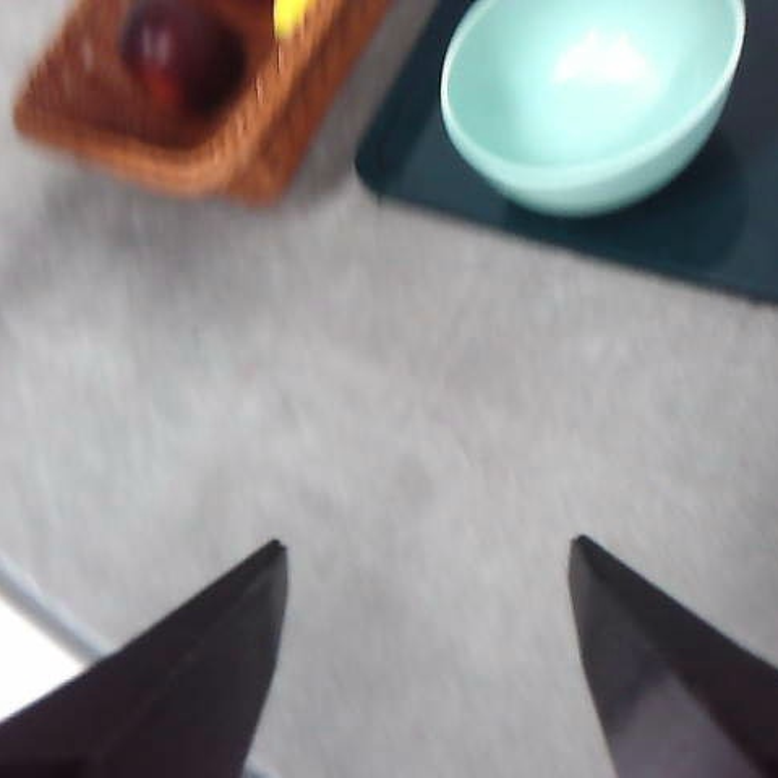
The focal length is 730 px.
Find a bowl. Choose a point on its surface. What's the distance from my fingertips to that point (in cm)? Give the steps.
Where the fingertips would meet: pixel (430, 562), depth ≈ 12.3 cm
Bowl: pixel (590, 98), depth ≈ 35.3 cm
Ahead = object depth − fingertip depth = 35.3 − 12.3 = 23.0 cm
Right of the fingertips ≈ 7.9 cm
Down from the fingertips ≈ -16.9 cm
Distance = √(ahead² + right² + down²) = √(23.0² + 7.9² + (-16.9)²) = 29.6 cm
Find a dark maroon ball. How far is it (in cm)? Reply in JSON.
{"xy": [177, 46], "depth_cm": 41.0}
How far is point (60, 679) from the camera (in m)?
0.36
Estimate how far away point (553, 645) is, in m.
0.28
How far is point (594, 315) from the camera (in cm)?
31.9
